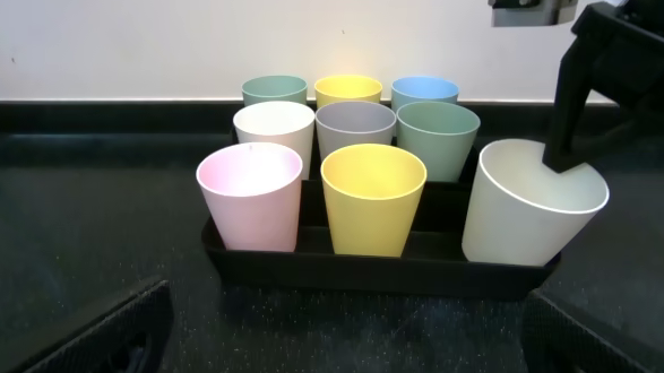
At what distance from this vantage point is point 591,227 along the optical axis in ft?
1.144

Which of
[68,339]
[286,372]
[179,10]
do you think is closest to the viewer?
[68,339]

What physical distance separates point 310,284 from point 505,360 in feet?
0.470

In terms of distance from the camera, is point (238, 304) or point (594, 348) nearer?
point (594, 348)

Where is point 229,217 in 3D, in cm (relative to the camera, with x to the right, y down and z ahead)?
(-7.4, 2.2, 26.2)

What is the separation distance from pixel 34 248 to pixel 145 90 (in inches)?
10.24

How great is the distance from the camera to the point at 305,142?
0.352 metres

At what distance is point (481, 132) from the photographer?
0.482 meters

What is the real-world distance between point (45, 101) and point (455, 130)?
55.1cm

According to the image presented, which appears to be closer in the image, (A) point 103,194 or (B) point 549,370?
(B) point 549,370

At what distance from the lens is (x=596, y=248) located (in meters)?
0.325

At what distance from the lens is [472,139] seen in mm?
328

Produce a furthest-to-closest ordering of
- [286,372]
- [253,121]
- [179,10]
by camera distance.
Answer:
[179,10], [253,121], [286,372]

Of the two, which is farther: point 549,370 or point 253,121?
point 253,121

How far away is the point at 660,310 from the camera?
271 mm

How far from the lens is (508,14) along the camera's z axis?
22.8cm

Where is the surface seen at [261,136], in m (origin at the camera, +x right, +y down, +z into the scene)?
(-0.062, -0.044, 0.324)

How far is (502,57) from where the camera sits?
0.452 meters

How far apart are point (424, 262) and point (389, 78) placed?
0.949 feet

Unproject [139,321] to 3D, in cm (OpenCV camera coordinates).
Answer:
(-4.3, 3.1, 8.1)

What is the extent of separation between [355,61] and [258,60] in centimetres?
12.6

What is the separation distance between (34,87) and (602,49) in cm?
65.0

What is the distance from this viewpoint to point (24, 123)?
0.520m
